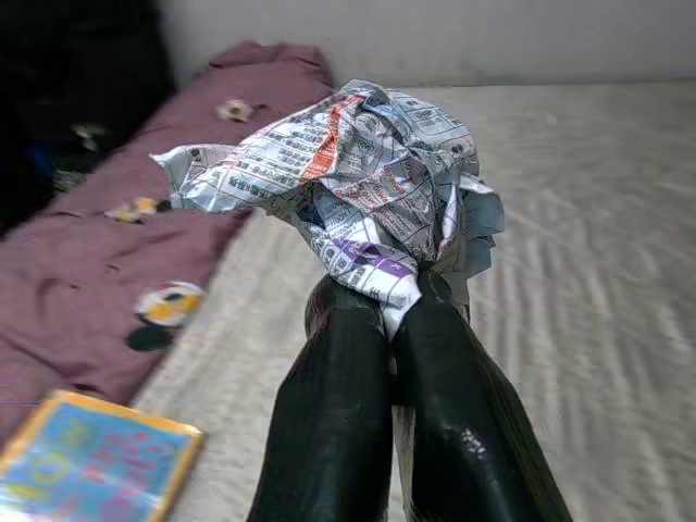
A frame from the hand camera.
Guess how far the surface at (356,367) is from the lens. 6 centimeters.
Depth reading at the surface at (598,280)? 60 centimeters.
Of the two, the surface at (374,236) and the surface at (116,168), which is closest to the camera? The surface at (374,236).
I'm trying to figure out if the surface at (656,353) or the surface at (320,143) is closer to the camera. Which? The surface at (320,143).
